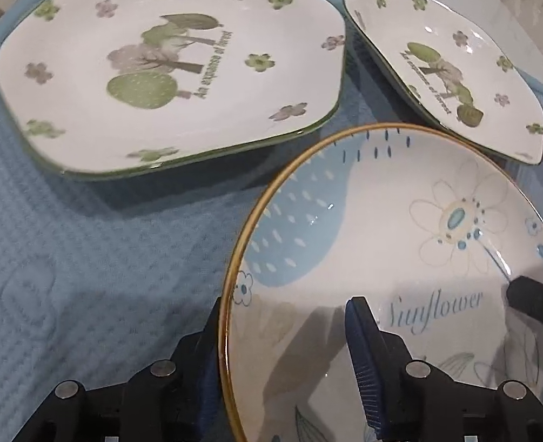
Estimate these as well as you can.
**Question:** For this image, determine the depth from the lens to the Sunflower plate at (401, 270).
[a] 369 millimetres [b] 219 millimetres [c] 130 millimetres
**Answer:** c

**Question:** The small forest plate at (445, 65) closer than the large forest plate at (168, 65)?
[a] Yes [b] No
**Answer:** b

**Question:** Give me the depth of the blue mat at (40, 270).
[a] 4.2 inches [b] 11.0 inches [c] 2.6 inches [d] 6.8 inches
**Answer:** a

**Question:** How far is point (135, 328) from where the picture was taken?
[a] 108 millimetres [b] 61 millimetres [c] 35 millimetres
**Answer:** a

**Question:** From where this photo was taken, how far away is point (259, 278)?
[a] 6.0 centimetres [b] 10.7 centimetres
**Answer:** b

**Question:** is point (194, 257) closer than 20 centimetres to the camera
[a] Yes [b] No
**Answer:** a

